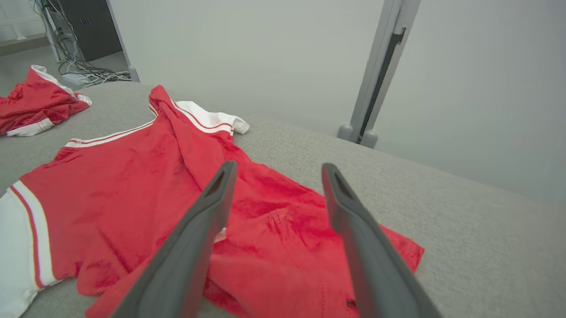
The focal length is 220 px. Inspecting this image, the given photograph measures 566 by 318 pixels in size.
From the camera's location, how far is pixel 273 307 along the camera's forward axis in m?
0.12

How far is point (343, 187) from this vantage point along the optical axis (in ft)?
0.30

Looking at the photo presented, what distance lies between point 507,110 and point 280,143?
1.633 ft

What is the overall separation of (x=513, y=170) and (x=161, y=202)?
723 millimetres

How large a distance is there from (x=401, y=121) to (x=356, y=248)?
577 mm

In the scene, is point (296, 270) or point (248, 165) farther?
point (248, 165)

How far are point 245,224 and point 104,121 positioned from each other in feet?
1.09

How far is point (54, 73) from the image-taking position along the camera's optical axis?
58.55 inches

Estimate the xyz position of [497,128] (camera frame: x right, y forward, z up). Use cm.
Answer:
(47.9, 46.3, 6.2)

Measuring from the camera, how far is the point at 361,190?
0.26 metres

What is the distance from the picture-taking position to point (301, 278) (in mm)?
129

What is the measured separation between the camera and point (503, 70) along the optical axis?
16.01 inches

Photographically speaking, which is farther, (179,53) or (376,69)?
(179,53)

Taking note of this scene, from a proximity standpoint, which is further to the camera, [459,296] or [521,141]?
[521,141]

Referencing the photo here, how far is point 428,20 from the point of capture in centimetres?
42.4

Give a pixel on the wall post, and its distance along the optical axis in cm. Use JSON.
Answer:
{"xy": [375, 74], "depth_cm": 52.6}

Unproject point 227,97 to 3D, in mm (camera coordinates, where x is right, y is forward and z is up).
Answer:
(-199, 783, 213)

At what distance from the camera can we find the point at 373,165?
1.007 feet
